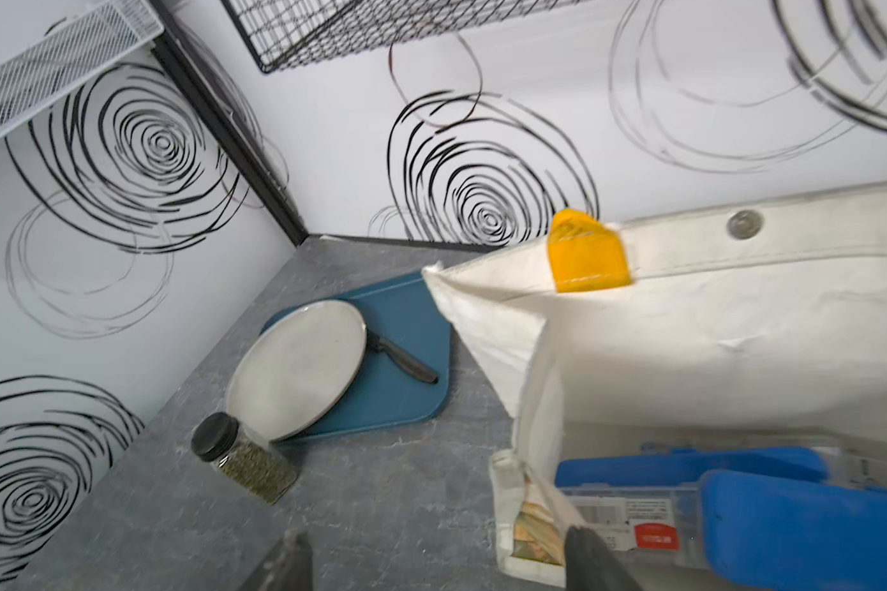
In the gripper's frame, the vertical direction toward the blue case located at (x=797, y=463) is down.
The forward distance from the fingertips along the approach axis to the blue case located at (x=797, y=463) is 12 centimeters.
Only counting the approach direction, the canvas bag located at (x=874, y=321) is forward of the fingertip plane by 11 centimeters.
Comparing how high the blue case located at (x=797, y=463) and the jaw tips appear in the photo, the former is higher.
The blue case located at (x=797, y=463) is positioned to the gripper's right.
